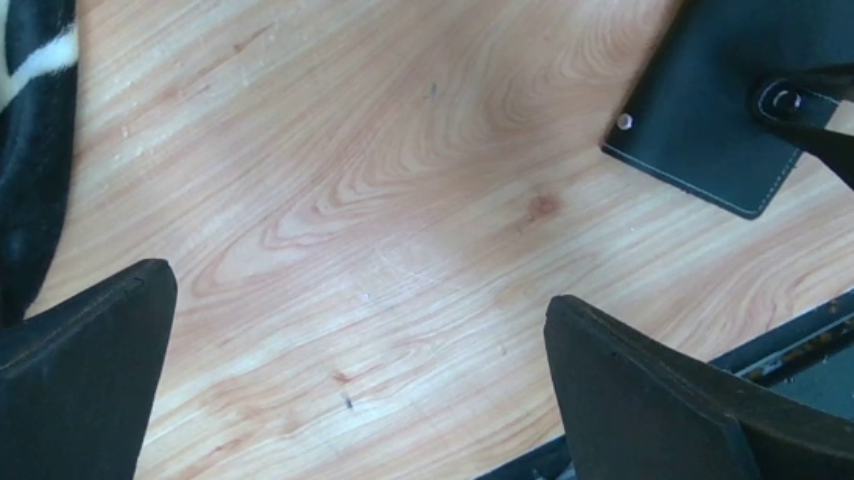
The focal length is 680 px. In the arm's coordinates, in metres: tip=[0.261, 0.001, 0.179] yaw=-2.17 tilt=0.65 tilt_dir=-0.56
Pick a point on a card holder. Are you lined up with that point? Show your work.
Card holder: at (778, 14)
Going straight down, the gripper lands at: (364, 174)
Error right in the picture ≈ 0.171 m
Error up in the picture ≈ 0.074 m
Picture right, in the arm's axes = (cos(yaw), sin(yaw)) = (cos(-2.17), sin(-2.17)) = (-0.564, -0.826)
Picture up, in the arm's axes = (-sin(yaw), cos(yaw)) = (0.826, -0.564)
Move = error right · picture right + error up · picture up = 0.171 · (-0.564, -0.826) + 0.074 · (0.826, -0.564) = (-0.035, -0.183) m
New position = tip + move = (0.261, 0.001) + (-0.035, -0.183) = (0.226, -0.182) m
Length of the move = √((-0.035)² + (-0.183)²) = 0.186 m
Lined up (within 0.02 m)? 0.186 ≥ 0.02, so no
